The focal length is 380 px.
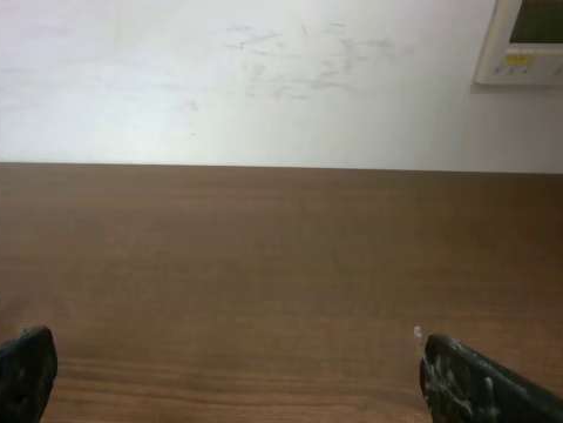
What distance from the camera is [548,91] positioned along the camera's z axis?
1.972ft

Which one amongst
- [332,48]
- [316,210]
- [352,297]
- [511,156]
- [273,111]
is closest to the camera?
[352,297]

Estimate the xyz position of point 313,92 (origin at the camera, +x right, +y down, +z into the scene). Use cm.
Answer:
(4.7, -17.8, 57.6)

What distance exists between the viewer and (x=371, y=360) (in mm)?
306

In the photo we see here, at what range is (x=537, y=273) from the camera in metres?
0.423

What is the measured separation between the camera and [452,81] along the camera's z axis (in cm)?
58.4

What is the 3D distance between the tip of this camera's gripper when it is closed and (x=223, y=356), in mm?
219

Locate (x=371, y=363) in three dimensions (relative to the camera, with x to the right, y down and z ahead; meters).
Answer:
(0.069, 0.118, 0.304)

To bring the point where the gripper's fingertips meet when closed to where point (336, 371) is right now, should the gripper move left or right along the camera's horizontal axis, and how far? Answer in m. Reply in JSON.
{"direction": "right", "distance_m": 0.051}

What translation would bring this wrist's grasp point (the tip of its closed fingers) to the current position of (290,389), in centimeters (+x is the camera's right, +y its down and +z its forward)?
(1.6, 9.4, 18.2)

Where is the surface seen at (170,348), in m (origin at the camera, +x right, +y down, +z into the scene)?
(-0.089, 0.109, 0.297)

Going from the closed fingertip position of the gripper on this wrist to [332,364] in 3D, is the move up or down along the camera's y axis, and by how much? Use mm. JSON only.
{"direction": "down", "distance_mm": 84}

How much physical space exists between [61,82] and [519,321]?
0.638 metres

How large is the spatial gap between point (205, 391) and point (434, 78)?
0.528 m

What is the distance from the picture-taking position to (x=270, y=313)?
34.0 centimetres

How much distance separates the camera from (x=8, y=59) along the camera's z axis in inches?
20.30

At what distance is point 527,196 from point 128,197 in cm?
57.2

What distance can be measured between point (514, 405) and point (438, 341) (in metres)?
0.025

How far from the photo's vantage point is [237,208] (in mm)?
501

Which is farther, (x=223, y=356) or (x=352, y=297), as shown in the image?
(x=352, y=297)

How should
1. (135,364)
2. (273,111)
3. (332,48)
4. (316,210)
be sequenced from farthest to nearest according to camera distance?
(273,111), (332,48), (316,210), (135,364)

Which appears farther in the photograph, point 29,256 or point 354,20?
point 354,20

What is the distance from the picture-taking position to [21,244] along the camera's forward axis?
397 mm

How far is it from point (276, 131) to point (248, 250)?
249 mm

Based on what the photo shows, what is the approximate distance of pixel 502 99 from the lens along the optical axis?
603mm

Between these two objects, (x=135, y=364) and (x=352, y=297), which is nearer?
(x=135, y=364)

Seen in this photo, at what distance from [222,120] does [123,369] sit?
407 mm
